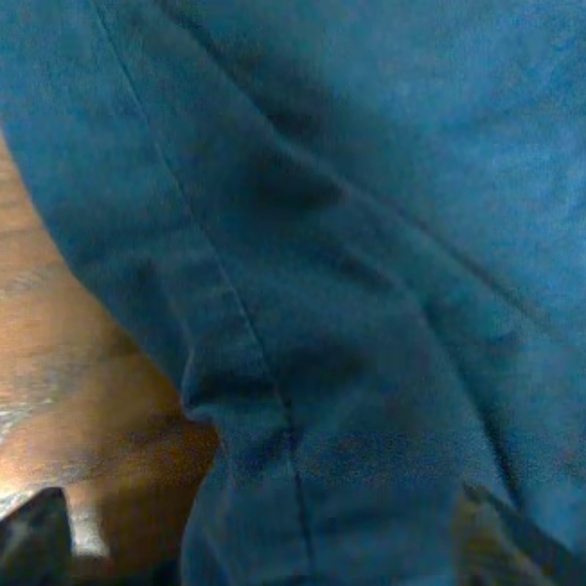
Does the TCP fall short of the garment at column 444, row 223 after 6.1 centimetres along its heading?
yep

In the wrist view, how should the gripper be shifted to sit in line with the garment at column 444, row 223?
right 6 centimetres, up 3 centimetres

